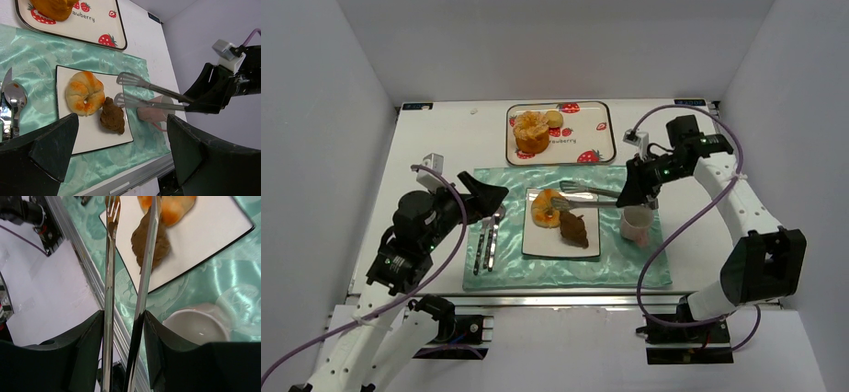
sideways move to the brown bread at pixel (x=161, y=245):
5.7 centimetres to the right.
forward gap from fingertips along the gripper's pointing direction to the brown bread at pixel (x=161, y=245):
15.4 centimetres.
